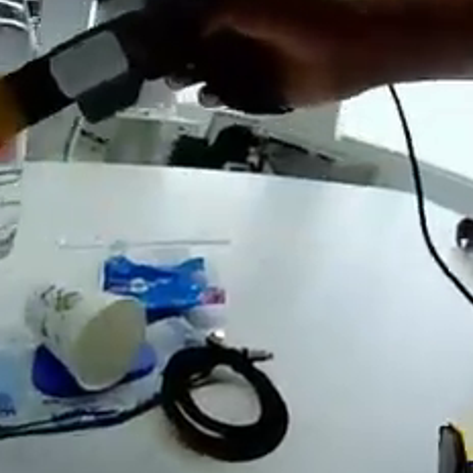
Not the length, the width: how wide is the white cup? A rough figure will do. 6 centimeters.
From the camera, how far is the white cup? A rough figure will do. 30 centimeters.
